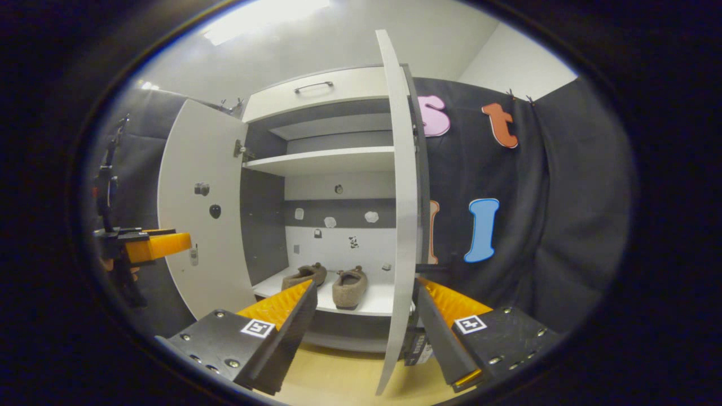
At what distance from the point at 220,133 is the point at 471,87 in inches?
43.86

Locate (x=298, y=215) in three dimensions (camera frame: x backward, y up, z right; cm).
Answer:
(-71.9, -4.0, -26.0)

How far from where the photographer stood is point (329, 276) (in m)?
0.653

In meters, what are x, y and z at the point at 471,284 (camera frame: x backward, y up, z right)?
(-0.638, -0.391, 0.488)

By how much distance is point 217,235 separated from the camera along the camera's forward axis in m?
0.366

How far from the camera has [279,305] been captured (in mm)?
93

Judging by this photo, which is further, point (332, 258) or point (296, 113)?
point (332, 258)

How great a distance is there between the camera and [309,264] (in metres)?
0.717

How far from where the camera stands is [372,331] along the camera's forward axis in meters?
0.527

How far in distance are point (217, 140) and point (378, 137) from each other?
548mm

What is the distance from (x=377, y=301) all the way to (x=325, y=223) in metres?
0.386

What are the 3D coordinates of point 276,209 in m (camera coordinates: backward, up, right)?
(-0.668, -0.011, -0.338)

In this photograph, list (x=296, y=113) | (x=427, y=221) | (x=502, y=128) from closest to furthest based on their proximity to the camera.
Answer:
1. (x=427, y=221)
2. (x=296, y=113)
3. (x=502, y=128)

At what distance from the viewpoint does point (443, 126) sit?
0.636m

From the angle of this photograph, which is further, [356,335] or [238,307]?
[356,335]

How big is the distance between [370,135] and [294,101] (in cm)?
32.4

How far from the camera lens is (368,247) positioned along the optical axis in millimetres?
682

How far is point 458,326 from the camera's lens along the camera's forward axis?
0.205 ft

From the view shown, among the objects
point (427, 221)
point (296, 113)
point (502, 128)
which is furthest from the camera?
point (502, 128)

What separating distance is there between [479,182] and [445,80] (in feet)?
2.032

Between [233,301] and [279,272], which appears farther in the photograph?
[279,272]

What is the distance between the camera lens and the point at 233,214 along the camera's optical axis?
432 mm

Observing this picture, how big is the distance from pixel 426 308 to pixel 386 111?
54.8 cm
